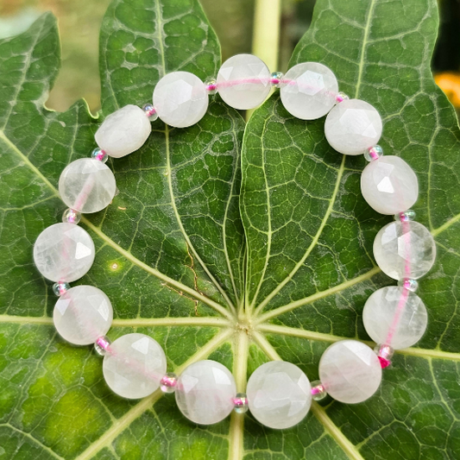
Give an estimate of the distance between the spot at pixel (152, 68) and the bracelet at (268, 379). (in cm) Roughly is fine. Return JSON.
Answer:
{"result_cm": 6}
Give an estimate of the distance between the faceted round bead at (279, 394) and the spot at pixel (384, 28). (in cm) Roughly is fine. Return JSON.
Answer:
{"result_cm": 7}
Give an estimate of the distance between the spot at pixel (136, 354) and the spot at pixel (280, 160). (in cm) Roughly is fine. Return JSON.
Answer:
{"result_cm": 5}
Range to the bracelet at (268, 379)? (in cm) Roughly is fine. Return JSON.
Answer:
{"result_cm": 12}
